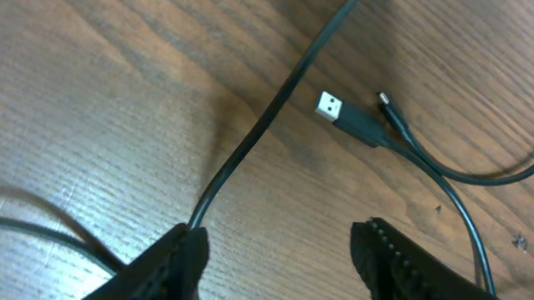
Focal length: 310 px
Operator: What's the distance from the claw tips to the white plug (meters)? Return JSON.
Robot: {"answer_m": 0.089}
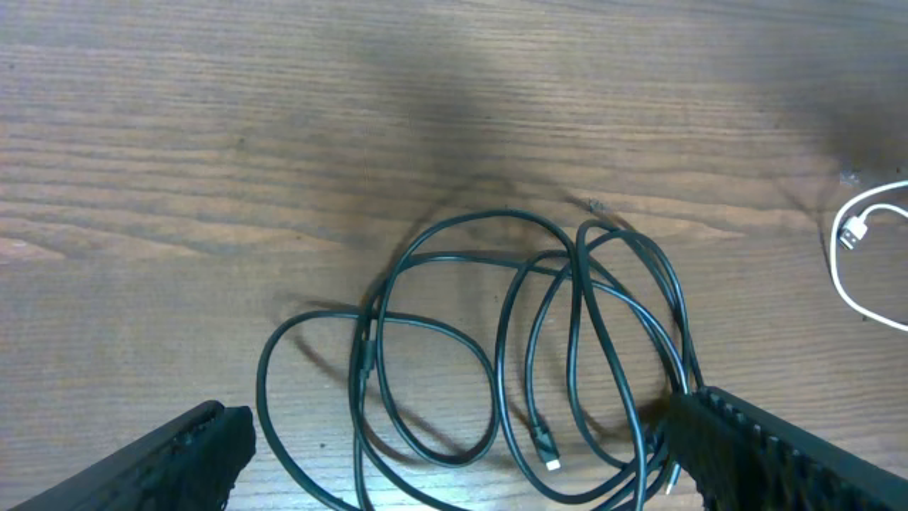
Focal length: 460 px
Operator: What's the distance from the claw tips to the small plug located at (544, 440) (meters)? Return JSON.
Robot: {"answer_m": 0.207}
